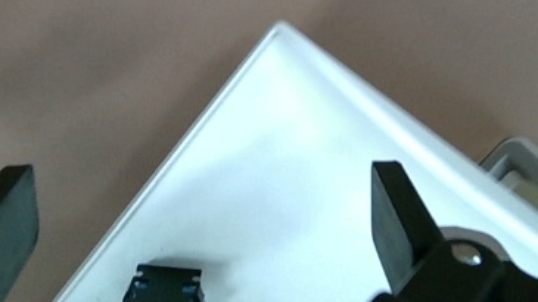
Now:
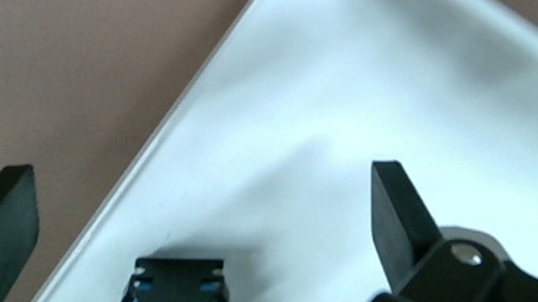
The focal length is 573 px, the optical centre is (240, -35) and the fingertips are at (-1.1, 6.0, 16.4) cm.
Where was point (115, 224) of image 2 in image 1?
[124, 237]
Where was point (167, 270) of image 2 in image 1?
[159, 274]
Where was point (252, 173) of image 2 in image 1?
[225, 208]
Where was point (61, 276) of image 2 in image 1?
[82, 274]
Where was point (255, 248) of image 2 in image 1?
[225, 263]
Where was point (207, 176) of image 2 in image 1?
[191, 208]
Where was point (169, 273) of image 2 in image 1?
[160, 277]
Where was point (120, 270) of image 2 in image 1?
[125, 272]
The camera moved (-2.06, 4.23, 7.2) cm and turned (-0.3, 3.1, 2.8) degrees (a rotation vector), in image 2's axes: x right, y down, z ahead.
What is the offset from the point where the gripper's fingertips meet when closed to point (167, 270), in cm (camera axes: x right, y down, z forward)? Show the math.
In image 1: (159, 274)
Lens distortion: small
Without the rotation = (159, 274) rotated by (0.3, -3.1, -2.8) degrees = (143, 277)
Shift in x = 143 - 167 = -24 px
Pixels from centre = 143 - 240 = -97 px
Depth = (focal length × move right - pixels from centre × move ahead) / shift = (573 × (-2.06) - (-97) × 7.2) / (-24) = (-1180.38 - (-698.4)) / (-24) = -481.98 / (-24) = 20.1 cm
Right of the camera = (x - centre x) × depth / focal length = (167 - 240) × 20.1 / 573 = -2.6 cm
Down from the camera = (y - centre y) × depth / focal length = (270 - (-35)) × 20.1 / 573 = 10.7 cm
From the fingertips = (right, down, depth) - fingertips = (-2.6, 10.7, 20.1) - (-1.1, 6.0, 16.4) = (-1.5, 4.7, 3.7) cm
Between the fingers? no
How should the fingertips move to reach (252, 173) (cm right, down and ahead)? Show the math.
In image 1: (225, 208)
Lens distortion: small
Without the rotation = (225, 208) rotated by (0.3, -3.1, -2.8) degrees = (206, 206)
Shift in x = 206 - 252 = -46 px
Pixels from centre = 206 - 240 = -34 px
Depth = (focal length × move right - pixels from centre × move ahead) / shift = (573 × (-2.06) - (-34) × 7.2) / (-46) = (-1180.38 - (-244.8)) / (-46) = -935.58 / (-46) = 20.3 cm
Right of the camera = (x - centre x) × depth / focal length = (252 - 240) × 20.3 / 573 = 0.4 cm
Down from the camera = (y - centre y) × depth / focal length = (173 - (-35)) × 20.3 / 573 = 7.4 cm
From the fingertips = (right, down, depth) - fingertips = (0.4, 7.4, 20.3) - (-1.1, 6.0, 16.4) = (1.5, 1.4, 3.9) cm
Between the fingers? no
